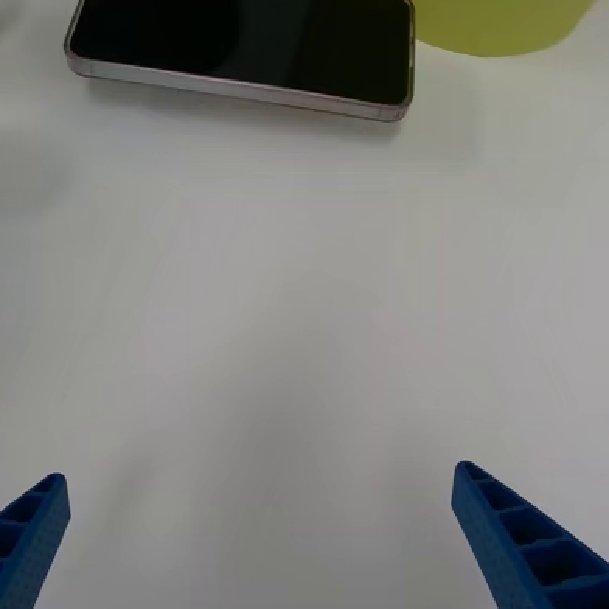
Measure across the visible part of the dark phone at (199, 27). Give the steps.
Physical span ~ 16.2 cm
Endpoints: (76, 9), (413, 60)
Span in pixels = sqrt((413 - 76)**2 + (60 - 9)**2) = 341 px
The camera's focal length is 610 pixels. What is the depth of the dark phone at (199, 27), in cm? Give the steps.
Distance from the camera = focal length * physical span / span in pixels = 610 * 16.2 / 341 = 29.0 cm
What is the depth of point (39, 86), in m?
0.312
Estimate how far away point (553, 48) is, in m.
0.358
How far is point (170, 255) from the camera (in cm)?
27.4
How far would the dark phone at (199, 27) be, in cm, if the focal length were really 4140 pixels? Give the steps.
Distance from the camera = focal length * physical span / span in pixels = 4140 * 16.2 / 341 = 196.7 cm
